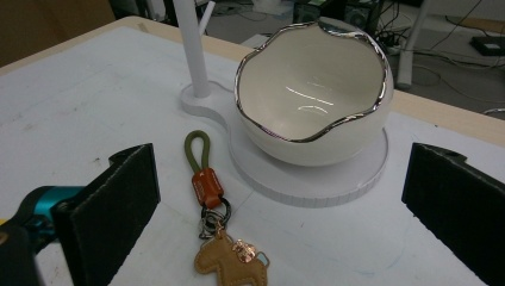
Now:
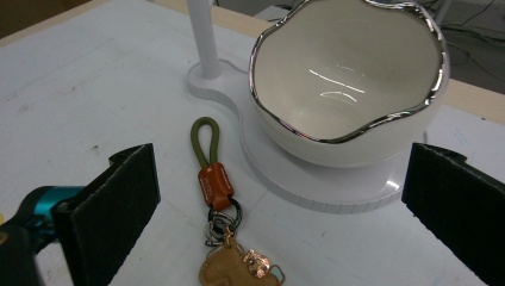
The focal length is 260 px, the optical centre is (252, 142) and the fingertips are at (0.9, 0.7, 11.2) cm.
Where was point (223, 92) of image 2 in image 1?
[213, 108]
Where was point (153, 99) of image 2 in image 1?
[149, 116]
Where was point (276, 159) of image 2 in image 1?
[260, 163]
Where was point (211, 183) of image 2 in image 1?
[203, 185]
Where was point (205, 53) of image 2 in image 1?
[196, 75]
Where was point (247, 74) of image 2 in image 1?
[233, 92]
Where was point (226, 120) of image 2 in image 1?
[216, 133]
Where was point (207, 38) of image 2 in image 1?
[198, 62]
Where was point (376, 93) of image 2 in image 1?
[342, 105]
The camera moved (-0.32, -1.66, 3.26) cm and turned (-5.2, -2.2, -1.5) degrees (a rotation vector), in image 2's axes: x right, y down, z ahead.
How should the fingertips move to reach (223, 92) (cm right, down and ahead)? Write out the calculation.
In image 1: (213, 108)
Lens distortion: small
With the camera's turn undone = (213, 108) rotated by (5.2, 2.2, 1.5) degrees = (224, 83)
Parallax in y = 83 − 92 = -9 px, too small to triangulate
Estimated depth ≈ 27.6 cm
Right of the camera = (x − centre x) × depth ÷ focal length = (223 − 252) × 27.6 ÷ 260 = -3.1 cm
Down from the camera = (y − centre y) × depth ÷ focal length = (92 − 142) × 27.6 ÷ 260 = -5.3 cm
Offset = (right, down, depth) − fingertips = (-3.1, -5.3, 27.6) − (0.9, 0.7, 11.2) = (-4.0, -6.0, 16.4) cm
Between the fingers? no
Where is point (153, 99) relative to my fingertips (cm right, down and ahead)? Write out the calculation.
In image 1: (149, 116)
Lens distortion: small
With the camera's turn undone = (149, 116) rotated by (5.2, 2.2, 1.5) degrees = (160, 90)
Parallax in y = 90 − 99 = -9 px, too small to triangulate
Estimated depth ≈ 29.7 cm
Right of the camera = (x − centre x) × depth ÷ focal length = (153 − 252) × 29.7 ÷ 260 = -11.3 cm
Down from the camera = (y − centre y) × depth ÷ focal length = (99 − 142) × 29.7 ÷ 260 = -4.9 cm
Offset = (right, down, depth) − fingertips = (-11.3, -4.9, 29.7) − (0.9, 0.7, 11.2) = (-12.2, -5.6, 18.5) cm
Between the fingers? no
